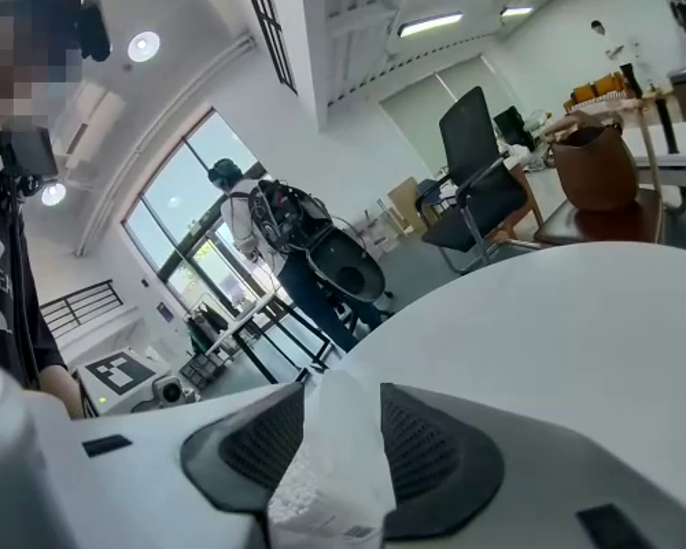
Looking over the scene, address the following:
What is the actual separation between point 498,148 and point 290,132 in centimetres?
368.9

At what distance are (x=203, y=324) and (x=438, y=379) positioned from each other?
4.619 metres

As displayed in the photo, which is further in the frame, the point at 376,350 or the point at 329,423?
the point at 376,350

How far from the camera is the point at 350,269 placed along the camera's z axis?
42.63 inches

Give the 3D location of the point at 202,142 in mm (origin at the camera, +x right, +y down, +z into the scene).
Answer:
(-2949, -2825, 3476)

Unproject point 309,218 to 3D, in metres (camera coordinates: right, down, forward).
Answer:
(-0.180, -0.299, 1.089)

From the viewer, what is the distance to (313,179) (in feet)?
11.562

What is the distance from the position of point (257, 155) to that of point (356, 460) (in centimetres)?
436.3

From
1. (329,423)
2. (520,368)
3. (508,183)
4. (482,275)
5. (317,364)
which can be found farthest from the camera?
(317,364)

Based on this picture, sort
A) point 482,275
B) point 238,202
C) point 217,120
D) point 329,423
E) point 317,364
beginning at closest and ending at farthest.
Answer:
point 329,423, point 482,275, point 238,202, point 317,364, point 217,120

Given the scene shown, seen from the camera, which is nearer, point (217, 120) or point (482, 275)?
point (482, 275)

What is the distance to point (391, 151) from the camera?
3479 mm

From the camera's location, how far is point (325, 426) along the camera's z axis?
0.678 feet

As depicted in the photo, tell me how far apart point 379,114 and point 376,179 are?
1288 millimetres

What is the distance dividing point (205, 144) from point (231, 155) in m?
0.718

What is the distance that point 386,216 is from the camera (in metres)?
3.479

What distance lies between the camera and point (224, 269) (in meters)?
4.129

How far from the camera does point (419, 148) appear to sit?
3494mm

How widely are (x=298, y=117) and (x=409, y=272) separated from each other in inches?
135.26

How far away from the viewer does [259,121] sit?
3.268m

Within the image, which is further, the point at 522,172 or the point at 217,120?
the point at 217,120

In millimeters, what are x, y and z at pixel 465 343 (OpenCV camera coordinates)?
(128, 71, 191)

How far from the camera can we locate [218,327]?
372.8 cm
